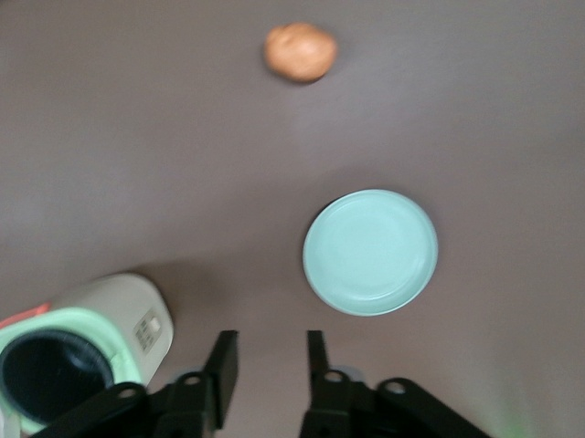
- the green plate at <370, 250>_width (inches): 7.9
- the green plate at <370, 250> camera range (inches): 21.6
